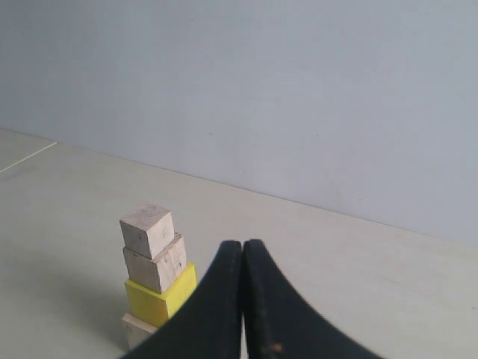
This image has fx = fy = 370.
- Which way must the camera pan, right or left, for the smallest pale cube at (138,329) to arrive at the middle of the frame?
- Left.
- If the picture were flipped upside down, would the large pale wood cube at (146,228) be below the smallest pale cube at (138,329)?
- Yes.
